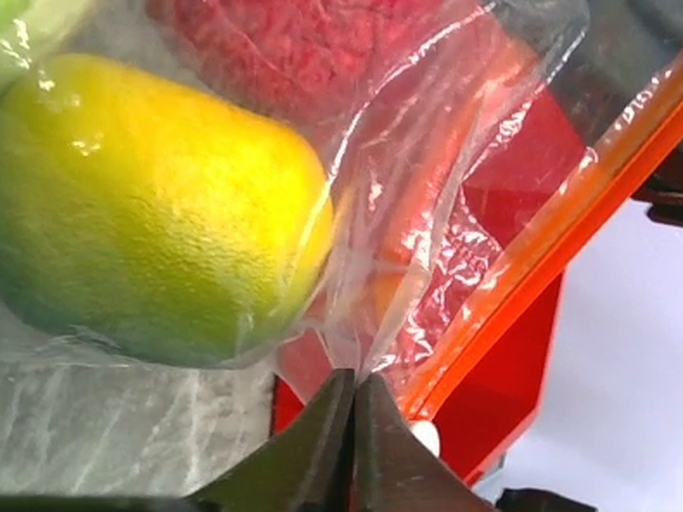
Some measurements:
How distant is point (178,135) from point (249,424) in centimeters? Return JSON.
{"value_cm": 23.0}
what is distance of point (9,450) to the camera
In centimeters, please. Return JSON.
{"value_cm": 22.3}
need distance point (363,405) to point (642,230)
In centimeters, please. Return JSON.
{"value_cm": 69.8}
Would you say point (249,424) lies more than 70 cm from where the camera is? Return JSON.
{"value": false}
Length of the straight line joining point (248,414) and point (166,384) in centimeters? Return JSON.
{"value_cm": 6.3}
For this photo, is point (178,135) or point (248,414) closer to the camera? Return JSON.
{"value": "point (178,135)"}
